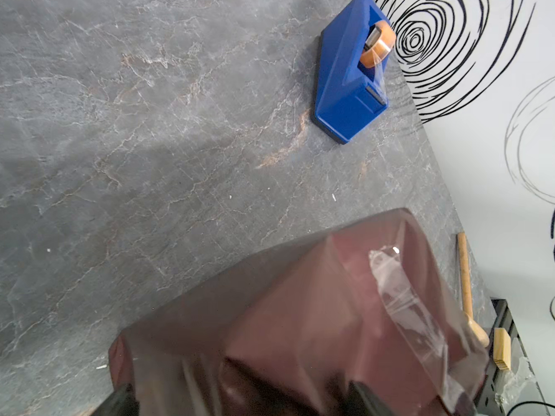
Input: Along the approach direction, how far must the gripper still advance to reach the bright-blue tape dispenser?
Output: around 11.2 inches
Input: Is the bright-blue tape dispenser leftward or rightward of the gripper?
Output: right
